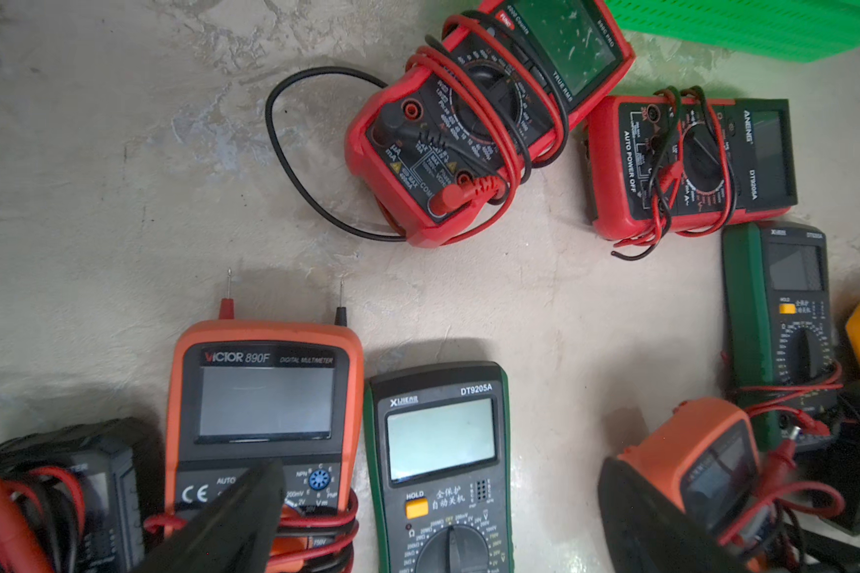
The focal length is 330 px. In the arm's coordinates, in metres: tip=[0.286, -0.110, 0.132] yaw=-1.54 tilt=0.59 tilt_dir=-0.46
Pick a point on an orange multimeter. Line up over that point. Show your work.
Orange multimeter: pixel (697, 459)
Going straight down, the gripper lands at: (393, 396)
Gap right in the image ≈ 0.176 m
Gap up in the image ≈ -0.041 m
Image right, in the arm's axes = (cos(yaw), sin(yaw)) = (cos(-1.54), sin(-1.54)) = (0.031, -1.000)
Image up, in the arm's axes = (-sin(yaw), cos(yaw)) = (1.000, 0.031)
Move = gap right · image right + gap up · image up = 0.176 · (0.031, -1.000) + (-0.041) · (1.000, 0.031) = (-0.036, -0.177) m
New position = tip + move = (0.286, -0.110) + (-0.036, -0.177) = (0.250, -0.287) m
Distance to move = √((-0.036)² + (-0.177)²) = 0.181 m
Already lined up (within 0.02 m)? 0.181 ≥ 0.02, so no
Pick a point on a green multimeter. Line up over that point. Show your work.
Green multimeter: pixel (436, 409)
Going straight down, the gripper lands at: (393, 396)
Gap right in the image ≈ 0.024 m
Gap up in the image ≈ -0.009 m
Image right, in the arm's axes = (cos(yaw), sin(yaw)) = (cos(-1.54), sin(-1.54)) = (0.031, -1.000)
Image up, in the arm's axes = (-sin(yaw), cos(yaw)) = (1.000, 0.031)
Move = gap right · image right + gap up · image up = 0.024 · (0.031, -1.000) + (-0.009) · (1.000, 0.031) = (-0.008, -0.024) m
New position = tip + move = (0.286, -0.110) + (-0.008, -0.024) = (0.278, -0.134) m
Distance to move = √((-0.008)² + (-0.024)²) = 0.025 m
Already lined up (within 0.02 m)? 0.025 ≥ 0.02, so no
